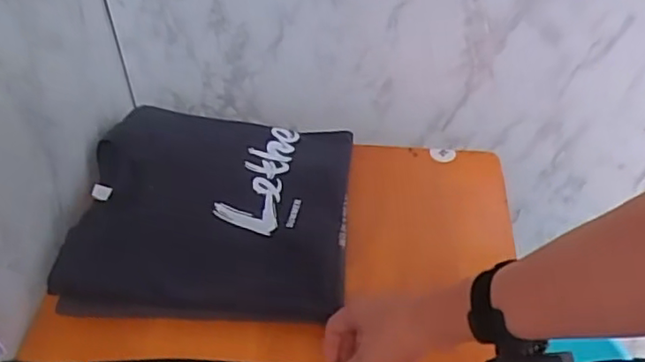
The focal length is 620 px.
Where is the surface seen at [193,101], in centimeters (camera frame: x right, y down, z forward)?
(-20.3, -12.5, 98.5)

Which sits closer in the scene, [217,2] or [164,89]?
[217,2]

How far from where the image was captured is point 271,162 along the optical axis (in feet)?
2.853

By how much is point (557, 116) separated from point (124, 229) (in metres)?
0.668

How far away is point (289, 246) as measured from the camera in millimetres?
776

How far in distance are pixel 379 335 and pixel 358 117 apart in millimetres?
468

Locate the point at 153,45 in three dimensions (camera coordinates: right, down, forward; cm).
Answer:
(-24.4, -19.6, 90.0)

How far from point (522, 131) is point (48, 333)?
743 mm

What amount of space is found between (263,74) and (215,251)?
299 millimetres

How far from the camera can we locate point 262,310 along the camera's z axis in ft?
2.431

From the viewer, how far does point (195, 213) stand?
0.811m

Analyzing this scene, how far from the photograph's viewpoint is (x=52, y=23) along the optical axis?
2.385ft

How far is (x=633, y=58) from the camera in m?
0.901

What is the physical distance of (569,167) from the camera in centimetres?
104.1

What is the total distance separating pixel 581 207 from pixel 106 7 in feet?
2.841

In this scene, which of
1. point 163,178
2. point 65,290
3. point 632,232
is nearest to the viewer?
point 632,232

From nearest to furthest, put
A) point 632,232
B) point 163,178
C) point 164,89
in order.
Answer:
1. point 632,232
2. point 163,178
3. point 164,89

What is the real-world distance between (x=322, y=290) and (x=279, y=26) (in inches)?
14.90

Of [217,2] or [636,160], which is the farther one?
[636,160]

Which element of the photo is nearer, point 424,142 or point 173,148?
point 173,148

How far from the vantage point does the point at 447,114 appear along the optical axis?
3.239 feet

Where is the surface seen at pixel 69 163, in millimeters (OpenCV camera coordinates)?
(-325, -22, 801)

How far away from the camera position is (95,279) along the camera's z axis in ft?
2.382
